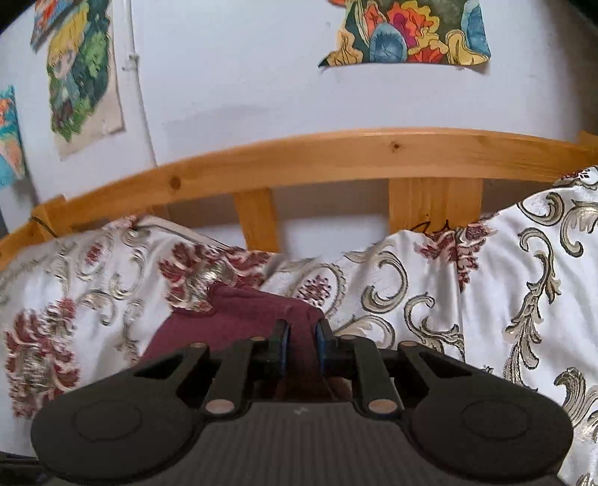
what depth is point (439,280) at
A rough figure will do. ~9 in
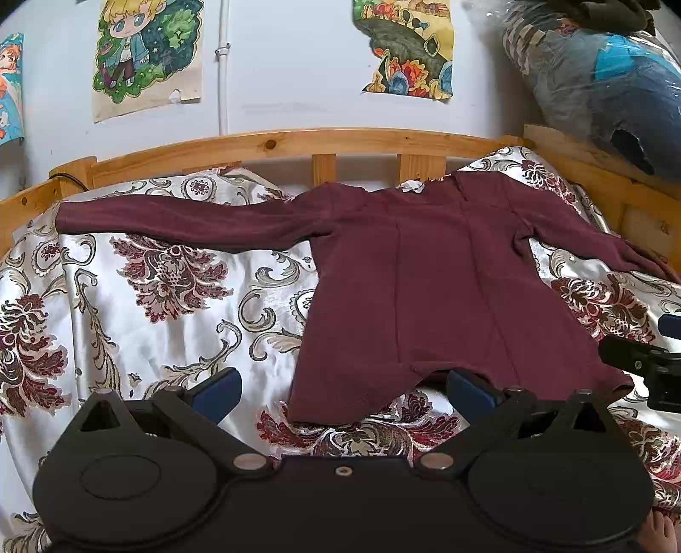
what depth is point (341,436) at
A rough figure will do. ~9 in
